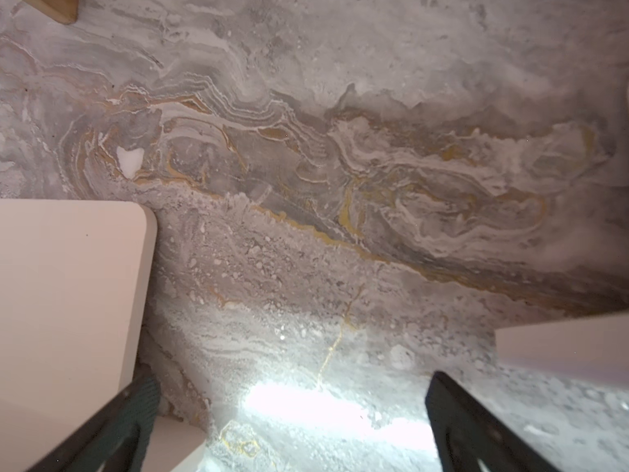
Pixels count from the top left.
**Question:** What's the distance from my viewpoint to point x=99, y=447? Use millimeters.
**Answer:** 64 millimeters.

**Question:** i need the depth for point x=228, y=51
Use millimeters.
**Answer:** 140 millimeters.

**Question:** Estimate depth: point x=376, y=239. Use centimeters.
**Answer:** 12.8 centimeters.

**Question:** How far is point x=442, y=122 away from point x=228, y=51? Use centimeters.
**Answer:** 11.1 centimeters.

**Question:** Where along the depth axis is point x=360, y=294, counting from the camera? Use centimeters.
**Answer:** 13.0 centimeters.

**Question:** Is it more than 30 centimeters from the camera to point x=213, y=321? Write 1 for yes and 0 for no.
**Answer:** 0

